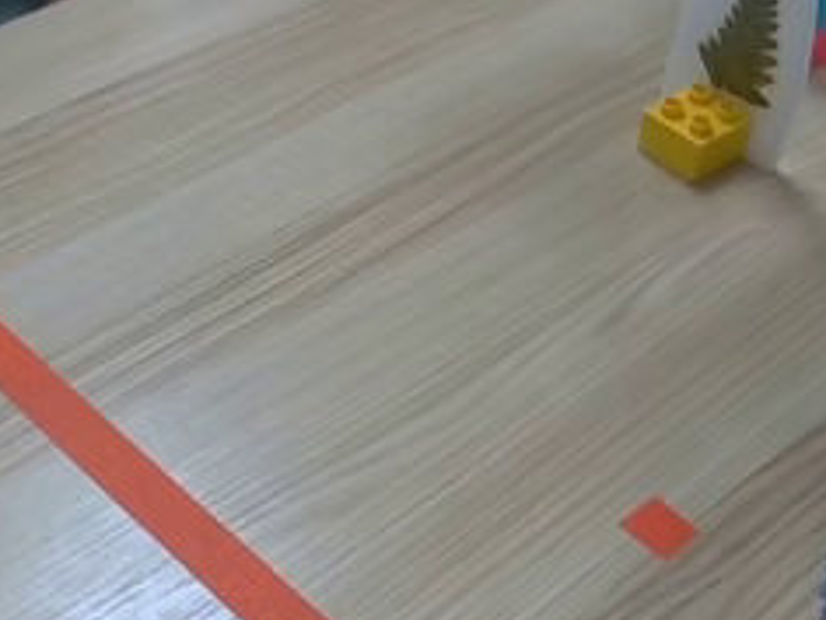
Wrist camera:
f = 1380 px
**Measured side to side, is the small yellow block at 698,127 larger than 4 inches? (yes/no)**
No

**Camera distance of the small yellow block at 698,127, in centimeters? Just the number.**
56.0

